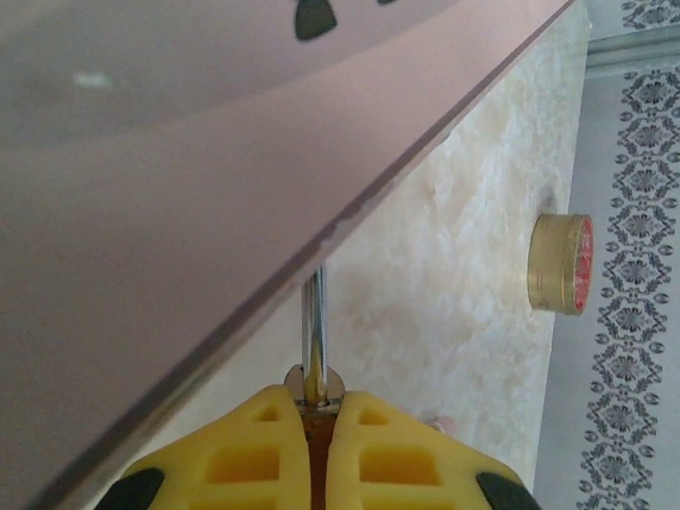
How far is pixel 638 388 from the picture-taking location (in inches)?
22.61

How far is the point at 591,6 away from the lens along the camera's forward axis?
59.5 cm

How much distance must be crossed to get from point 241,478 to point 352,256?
138 millimetres

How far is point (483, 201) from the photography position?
33.4cm

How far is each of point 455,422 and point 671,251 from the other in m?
0.441

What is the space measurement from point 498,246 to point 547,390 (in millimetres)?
348

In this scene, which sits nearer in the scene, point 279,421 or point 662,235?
point 279,421

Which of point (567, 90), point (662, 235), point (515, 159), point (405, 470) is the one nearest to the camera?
point (405, 470)

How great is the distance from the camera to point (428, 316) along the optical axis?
27.3cm

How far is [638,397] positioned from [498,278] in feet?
1.109

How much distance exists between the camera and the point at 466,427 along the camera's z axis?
0.343m

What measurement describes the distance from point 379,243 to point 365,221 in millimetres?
17

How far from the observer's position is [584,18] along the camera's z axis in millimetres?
578

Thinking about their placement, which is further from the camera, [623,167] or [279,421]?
[623,167]

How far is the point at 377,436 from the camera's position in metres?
0.074

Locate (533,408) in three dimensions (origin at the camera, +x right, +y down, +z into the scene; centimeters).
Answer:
(20.7, 16.4, 51.1)

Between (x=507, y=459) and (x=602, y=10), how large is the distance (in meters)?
0.556

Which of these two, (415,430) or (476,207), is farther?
(476,207)

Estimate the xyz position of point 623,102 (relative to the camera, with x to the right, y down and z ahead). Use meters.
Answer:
(0.397, -0.213, 0.662)

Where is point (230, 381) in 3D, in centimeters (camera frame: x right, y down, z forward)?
(-3.6, 4.1, 15.2)

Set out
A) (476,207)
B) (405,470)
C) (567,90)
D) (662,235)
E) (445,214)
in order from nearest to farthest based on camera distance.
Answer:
(405,470) < (445,214) < (476,207) < (567,90) < (662,235)

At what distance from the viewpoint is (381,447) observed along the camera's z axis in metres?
0.072

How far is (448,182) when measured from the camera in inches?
11.10
